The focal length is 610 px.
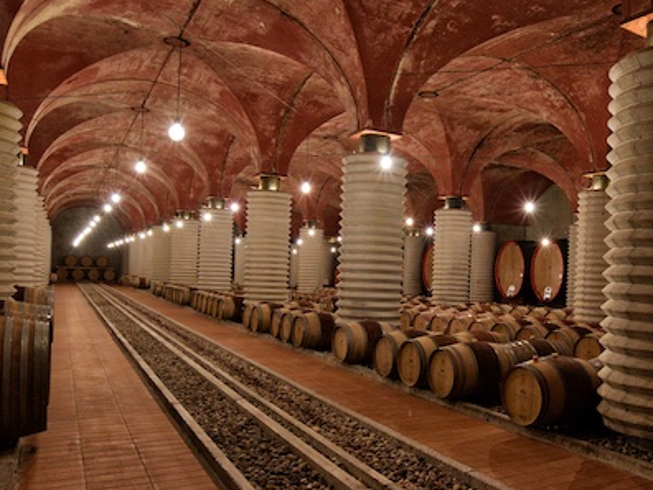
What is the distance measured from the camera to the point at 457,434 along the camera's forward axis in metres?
5.73

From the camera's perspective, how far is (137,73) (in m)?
16.9

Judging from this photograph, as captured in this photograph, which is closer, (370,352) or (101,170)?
(370,352)

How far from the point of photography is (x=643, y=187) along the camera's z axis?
5.24 metres

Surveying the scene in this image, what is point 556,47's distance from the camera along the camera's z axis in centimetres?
1225

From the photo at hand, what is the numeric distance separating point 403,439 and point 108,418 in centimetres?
301

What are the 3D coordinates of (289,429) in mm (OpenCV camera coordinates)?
(-334, 1785, 5831)

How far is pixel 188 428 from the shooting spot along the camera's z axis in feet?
18.7

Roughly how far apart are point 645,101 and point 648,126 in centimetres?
23

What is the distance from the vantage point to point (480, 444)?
17.6 feet

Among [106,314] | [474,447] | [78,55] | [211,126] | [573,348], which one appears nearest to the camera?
[474,447]

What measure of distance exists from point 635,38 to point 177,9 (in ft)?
28.9

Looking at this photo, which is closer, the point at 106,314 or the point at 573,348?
the point at 573,348

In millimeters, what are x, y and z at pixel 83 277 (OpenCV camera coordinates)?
(-19114, 2797, 51324)

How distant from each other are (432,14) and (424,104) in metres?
7.24

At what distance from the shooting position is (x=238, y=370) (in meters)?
9.41

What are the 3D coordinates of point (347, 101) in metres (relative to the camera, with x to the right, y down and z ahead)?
(0.47, -2.80, 12.16)

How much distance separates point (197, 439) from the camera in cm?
533

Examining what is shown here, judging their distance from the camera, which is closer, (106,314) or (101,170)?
(106,314)

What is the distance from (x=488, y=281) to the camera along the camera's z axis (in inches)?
952

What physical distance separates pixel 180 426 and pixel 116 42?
440 inches

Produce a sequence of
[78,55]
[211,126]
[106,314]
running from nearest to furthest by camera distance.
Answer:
[78,55] < [106,314] < [211,126]

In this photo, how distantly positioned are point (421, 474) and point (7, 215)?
24.2ft
